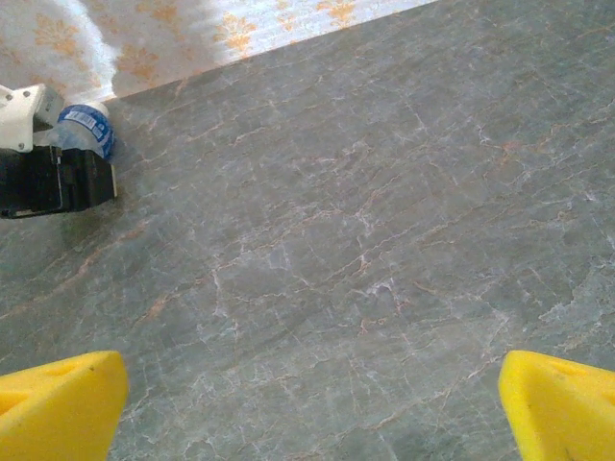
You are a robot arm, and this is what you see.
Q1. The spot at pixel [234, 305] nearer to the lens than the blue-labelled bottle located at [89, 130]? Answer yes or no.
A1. yes

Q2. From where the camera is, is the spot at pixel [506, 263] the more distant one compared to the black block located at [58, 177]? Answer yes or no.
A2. no

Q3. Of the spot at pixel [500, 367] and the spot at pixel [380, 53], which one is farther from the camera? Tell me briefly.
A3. Farther: the spot at pixel [380, 53]

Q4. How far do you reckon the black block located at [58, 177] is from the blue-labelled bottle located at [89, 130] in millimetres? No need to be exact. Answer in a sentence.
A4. The distance is about 133 mm.

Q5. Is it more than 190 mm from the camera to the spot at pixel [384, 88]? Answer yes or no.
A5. yes

